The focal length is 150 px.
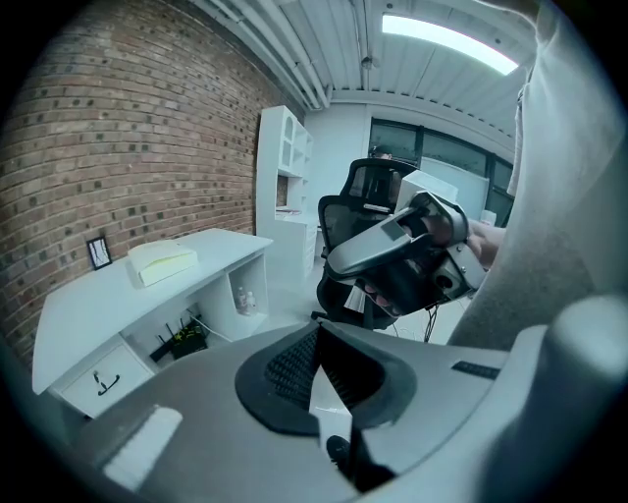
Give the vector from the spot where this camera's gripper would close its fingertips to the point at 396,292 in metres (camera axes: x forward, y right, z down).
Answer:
(0.041, 0.081, -0.007)

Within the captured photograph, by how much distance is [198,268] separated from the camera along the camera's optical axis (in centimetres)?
52.2

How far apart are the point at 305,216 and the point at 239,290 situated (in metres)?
1.197

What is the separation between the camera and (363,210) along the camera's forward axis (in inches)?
21.26

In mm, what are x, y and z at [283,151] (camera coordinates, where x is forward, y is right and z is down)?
(1364, -353, -1029)

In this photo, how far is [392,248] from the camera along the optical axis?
0.421 feet

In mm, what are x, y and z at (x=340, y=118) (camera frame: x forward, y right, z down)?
(2076, 402, -2308)

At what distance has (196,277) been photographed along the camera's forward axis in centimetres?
46.7

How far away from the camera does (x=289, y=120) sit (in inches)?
50.52

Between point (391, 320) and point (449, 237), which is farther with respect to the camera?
point (391, 320)

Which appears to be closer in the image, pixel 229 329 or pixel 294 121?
pixel 229 329

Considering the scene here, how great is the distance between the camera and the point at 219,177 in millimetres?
1057

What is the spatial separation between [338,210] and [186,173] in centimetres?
107.8

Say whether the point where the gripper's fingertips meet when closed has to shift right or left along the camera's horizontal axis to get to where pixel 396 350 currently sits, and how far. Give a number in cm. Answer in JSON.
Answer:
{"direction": "right", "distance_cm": 3.4}

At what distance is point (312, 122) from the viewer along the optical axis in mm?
2162

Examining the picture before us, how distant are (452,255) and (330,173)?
265.4 cm

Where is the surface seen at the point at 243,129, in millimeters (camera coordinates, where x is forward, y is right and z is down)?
(1118, -710, -1177)

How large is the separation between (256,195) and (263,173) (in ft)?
0.827

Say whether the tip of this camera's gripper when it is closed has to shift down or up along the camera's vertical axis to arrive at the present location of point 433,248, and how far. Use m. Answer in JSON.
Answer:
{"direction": "up", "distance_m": 0.056}

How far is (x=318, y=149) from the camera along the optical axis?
2306 mm

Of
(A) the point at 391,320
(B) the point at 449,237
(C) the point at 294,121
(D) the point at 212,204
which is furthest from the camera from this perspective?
(C) the point at 294,121

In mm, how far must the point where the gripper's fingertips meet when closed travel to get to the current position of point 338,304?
711

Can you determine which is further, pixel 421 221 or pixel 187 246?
pixel 187 246

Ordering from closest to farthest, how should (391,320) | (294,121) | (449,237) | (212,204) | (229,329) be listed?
(449,237), (391,320), (229,329), (212,204), (294,121)

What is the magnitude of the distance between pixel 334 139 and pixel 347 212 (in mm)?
2413

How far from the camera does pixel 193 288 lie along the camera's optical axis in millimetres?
458

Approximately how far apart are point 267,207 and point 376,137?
2471 millimetres
